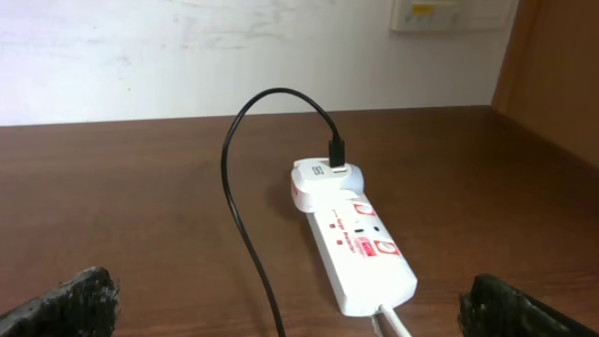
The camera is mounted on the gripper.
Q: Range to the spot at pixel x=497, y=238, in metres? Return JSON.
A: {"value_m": 0.385}
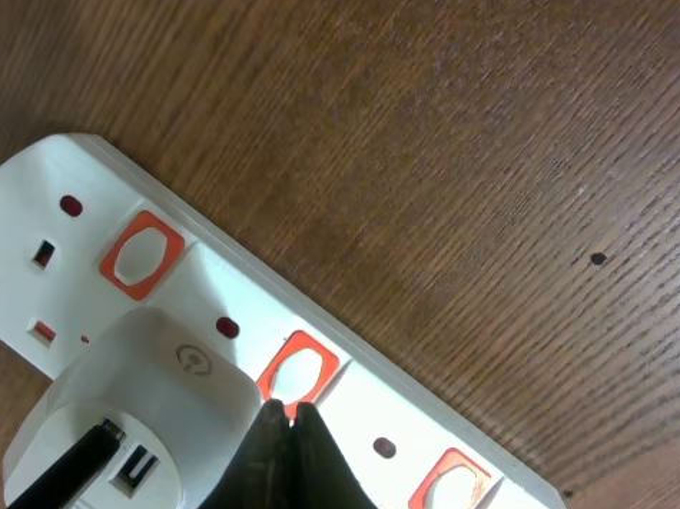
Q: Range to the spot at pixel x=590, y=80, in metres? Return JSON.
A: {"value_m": 0.129}
